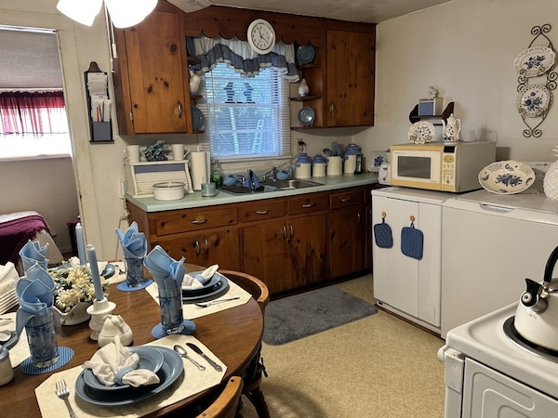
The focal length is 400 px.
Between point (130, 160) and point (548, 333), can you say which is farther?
point (130, 160)

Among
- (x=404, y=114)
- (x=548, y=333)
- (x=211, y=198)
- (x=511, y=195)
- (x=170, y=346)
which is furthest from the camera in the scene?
(x=404, y=114)

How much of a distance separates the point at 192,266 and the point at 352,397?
44.5 inches

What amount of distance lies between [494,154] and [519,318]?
6.77 feet

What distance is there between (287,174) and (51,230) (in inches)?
134

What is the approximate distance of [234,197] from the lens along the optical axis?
305 centimetres

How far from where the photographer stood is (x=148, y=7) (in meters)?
1.53

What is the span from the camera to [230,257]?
10.2 ft

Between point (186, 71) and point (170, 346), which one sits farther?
point (186, 71)

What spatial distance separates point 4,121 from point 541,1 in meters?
5.93

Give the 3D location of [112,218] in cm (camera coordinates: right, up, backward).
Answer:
(-138, -8, -330)

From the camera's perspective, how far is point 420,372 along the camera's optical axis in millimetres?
2366

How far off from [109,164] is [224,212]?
105 cm

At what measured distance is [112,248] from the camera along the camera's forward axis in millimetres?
3341

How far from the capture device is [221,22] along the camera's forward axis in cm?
325

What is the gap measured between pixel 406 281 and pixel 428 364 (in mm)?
623

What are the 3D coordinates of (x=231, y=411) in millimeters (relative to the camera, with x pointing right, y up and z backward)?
(-120, -505, -993)

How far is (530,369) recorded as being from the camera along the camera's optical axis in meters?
0.99

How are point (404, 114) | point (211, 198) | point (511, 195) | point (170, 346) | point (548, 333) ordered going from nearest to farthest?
1. point (548, 333)
2. point (170, 346)
3. point (511, 195)
4. point (211, 198)
5. point (404, 114)

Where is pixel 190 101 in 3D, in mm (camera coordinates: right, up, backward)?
(-711, 860, -3215)

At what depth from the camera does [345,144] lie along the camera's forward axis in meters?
4.38

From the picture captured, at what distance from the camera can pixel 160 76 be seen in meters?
3.00

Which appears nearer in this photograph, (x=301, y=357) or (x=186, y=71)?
(x=301, y=357)
